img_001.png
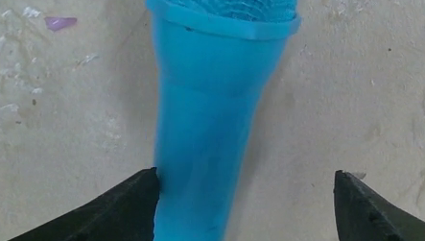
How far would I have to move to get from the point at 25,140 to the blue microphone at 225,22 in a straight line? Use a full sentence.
Taking depth into account, the point at 25,140 and the blue microphone at 225,22 are 11.0 centimeters apart.
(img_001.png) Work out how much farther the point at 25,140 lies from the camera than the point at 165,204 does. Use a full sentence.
From the camera, the point at 25,140 is more distant than the point at 165,204 by 3.1 centimeters.
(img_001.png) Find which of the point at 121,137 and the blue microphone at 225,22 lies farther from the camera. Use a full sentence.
For the point at 121,137 versus the blue microphone at 225,22, the deeper object is the point at 121,137.
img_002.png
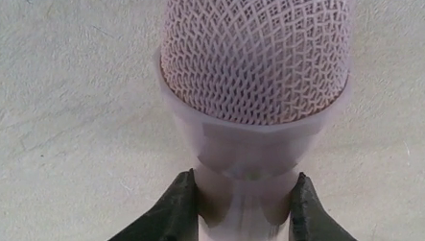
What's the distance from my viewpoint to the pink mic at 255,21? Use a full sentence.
The distance from the camera to the pink mic at 255,21 is 7.8 centimeters.
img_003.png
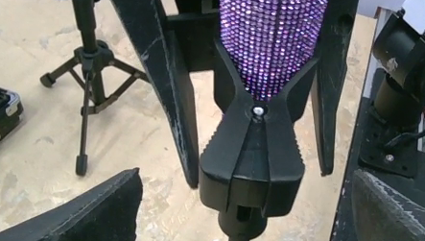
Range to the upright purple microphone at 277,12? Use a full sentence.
Seen from the camera, the upright purple microphone at 277,12 lies at a depth of 14.3 centimeters.
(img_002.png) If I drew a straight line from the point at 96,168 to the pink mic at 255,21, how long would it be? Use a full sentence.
Measured point to point, the point at 96,168 and the pink mic at 255,21 are 11.8 centimeters apart.
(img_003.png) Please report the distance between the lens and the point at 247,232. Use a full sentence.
The picture puts the point at 247,232 at a depth of 17.0 centimeters.
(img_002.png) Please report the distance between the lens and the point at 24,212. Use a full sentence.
The point at 24,212 has a depth from the camera of 20.0 centimeters.
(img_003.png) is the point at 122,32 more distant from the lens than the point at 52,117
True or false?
true
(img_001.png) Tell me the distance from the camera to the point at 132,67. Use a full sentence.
Judging by eye, the point at 132,67 is 16.8 centimeters from the camera.
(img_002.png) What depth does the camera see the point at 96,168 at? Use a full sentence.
Measured from the camera, the point at 96,168 is 17.5 centimeters away.
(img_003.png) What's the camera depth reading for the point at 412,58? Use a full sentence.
Measured from the camera, the point at 412,58 is 42.5 centimeters away.
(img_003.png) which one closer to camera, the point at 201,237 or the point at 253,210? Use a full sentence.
Comparing the point at 201,237 with the point at 253,210, the nearer to the camera is the point at 253,210.
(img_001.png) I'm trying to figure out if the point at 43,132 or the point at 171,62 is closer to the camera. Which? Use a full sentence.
Between the point at 43,132 and the point at 171,62, the one closer to the camera is the point at 171,62.
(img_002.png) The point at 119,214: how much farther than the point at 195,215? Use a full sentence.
Behind the point at 195,215, at a greater camera distance, sits the point at 119,214, by 7.1 centimeters.
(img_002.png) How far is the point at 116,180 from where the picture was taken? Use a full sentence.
The point at 116,180 is at a depth of 18.1 centimeters.
